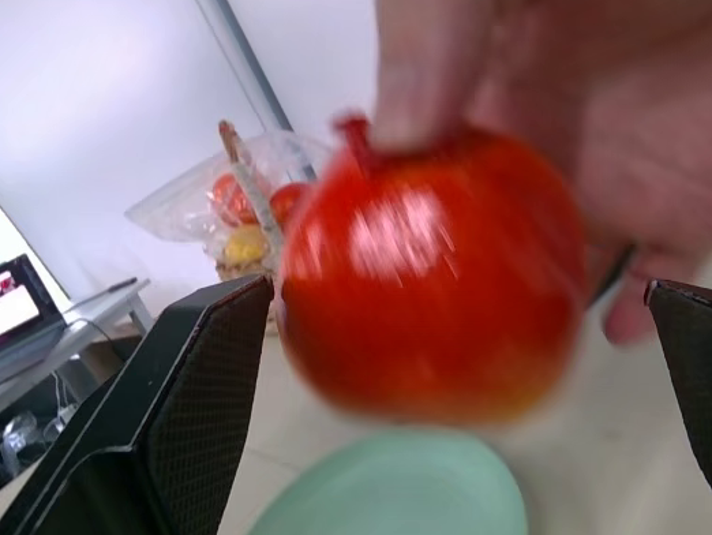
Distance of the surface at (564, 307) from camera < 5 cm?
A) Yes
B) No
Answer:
B) No
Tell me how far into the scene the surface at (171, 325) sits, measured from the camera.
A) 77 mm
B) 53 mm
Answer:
A) 77 mm
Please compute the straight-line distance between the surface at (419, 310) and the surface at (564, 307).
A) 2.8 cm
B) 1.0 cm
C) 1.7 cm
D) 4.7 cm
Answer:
A) 2.8 cm
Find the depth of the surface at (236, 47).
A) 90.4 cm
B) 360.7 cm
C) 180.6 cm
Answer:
A) 90.4 cm
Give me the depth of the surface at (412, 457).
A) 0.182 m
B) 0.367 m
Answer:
B) 0.367 m
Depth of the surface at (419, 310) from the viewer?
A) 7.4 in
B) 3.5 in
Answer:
B) 3.5 in
